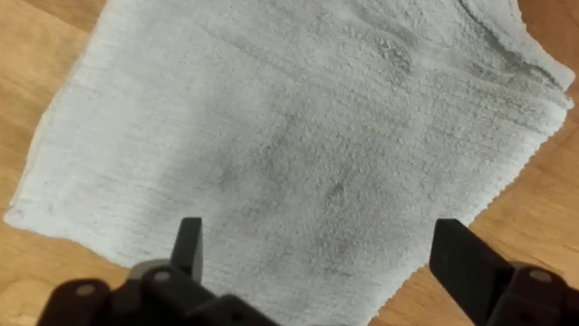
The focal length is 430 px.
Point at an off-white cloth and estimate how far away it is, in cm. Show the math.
Location: (309, 101)
Endpoints: (92, 37), (502, 188)
Span in the image = sqrt((502 - 92)^2 + (188 - 37)^2) = 437 px
Real span ≈ 22.9 cm
Distance from the camera = focal length * real span / span in the image = 430 * 22.9 / 437 = 22.5 cm
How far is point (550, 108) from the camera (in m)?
0.223
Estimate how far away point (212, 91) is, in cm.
21.6
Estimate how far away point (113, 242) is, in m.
0.225
